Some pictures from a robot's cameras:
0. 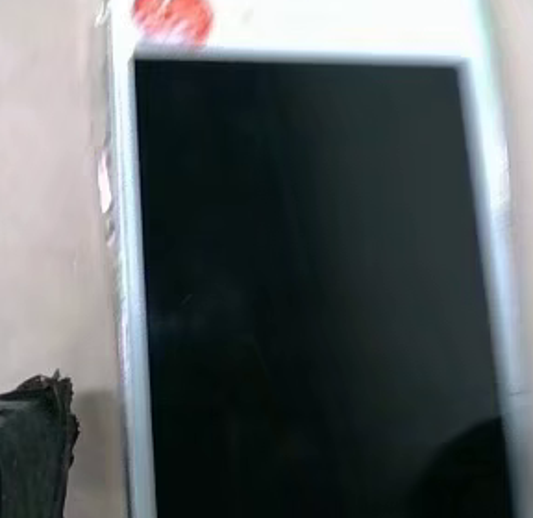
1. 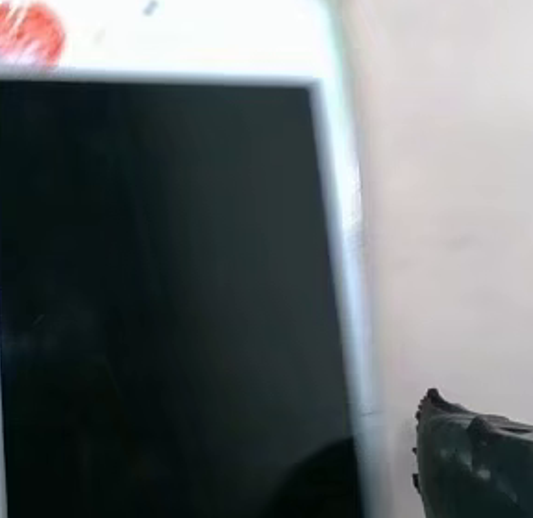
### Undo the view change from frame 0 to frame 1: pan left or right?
left

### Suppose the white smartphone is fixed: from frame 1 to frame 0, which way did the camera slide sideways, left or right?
left

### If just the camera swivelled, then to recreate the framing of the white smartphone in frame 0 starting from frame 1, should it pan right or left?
left

